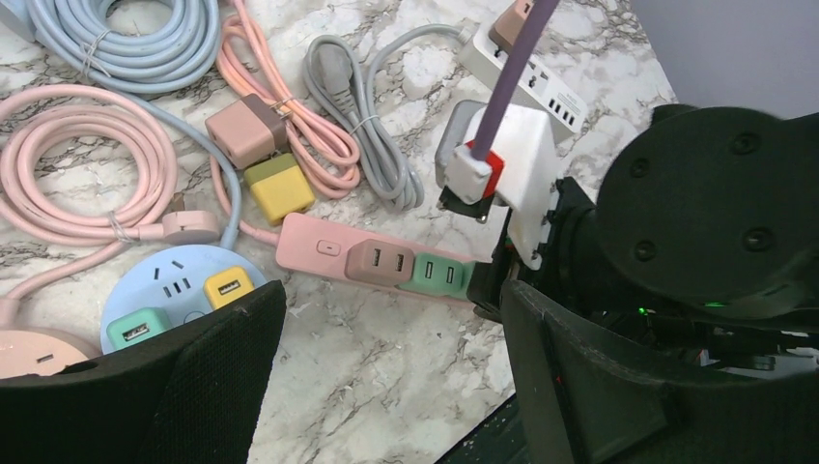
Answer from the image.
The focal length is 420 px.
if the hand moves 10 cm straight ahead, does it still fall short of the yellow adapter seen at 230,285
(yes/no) No.
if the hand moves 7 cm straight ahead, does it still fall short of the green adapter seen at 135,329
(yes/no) No.
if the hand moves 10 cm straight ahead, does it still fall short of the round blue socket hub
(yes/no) No.
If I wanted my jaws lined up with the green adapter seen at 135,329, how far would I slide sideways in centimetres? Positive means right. -14.7
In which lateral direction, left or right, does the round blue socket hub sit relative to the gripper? left
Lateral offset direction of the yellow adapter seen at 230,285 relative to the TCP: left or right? left
